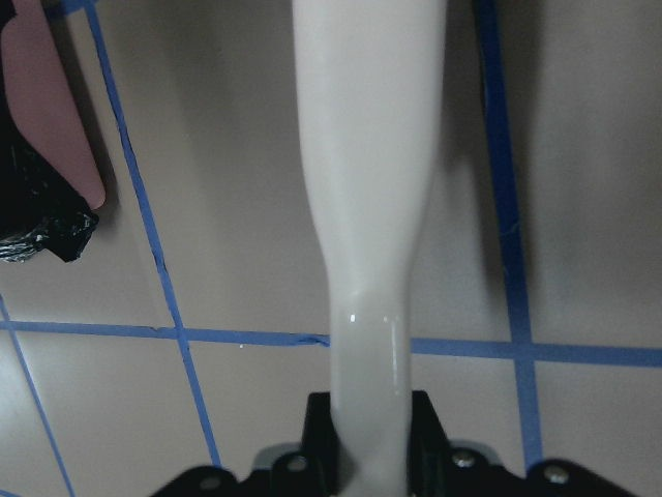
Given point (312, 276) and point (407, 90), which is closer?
point (407, 90)

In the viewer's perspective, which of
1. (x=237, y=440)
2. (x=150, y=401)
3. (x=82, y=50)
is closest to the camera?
(x=82, y=50)

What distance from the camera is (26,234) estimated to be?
11.51 inches

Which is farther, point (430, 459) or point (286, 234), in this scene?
point (286, 234)

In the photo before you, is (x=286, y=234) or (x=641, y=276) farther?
(x=286, y=234)

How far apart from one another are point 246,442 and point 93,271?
0.584 ft

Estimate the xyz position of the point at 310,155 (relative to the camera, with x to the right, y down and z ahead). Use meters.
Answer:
(-0.007, -0.024, 0.126)

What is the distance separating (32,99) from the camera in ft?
0.964

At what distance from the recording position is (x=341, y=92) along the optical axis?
0.383 ft

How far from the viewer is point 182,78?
0.927 ft

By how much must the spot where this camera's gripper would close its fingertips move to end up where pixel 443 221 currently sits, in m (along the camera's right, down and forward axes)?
(0.042, -0.072, 0.080)

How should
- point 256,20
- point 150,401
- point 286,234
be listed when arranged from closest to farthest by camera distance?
point 256,20 < point 286,234 < point 150,401

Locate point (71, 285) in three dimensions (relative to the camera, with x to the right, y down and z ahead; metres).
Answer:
(-0.219, 0.033, 0.394)

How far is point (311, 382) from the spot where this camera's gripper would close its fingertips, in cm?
15.4

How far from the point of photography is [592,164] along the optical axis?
0.666 ft

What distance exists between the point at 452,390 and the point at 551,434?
53 mm

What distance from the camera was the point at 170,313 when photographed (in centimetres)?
35.0

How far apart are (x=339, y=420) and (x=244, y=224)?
0.604 ft

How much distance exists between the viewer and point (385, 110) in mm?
117

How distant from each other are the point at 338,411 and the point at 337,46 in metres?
0.095

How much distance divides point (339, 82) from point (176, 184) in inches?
8.68

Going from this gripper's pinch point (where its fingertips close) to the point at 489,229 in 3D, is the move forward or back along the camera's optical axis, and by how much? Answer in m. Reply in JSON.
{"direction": "forward", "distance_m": 0.071}

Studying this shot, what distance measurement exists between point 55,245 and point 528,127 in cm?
29.6

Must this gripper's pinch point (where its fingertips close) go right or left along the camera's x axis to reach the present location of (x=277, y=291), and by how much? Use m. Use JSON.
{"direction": "left", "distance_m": 0.048}

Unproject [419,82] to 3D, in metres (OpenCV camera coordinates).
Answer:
(0.020, -0.040, 0.118)

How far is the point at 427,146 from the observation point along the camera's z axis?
0.122 meters

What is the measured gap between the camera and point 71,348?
1.384 feet
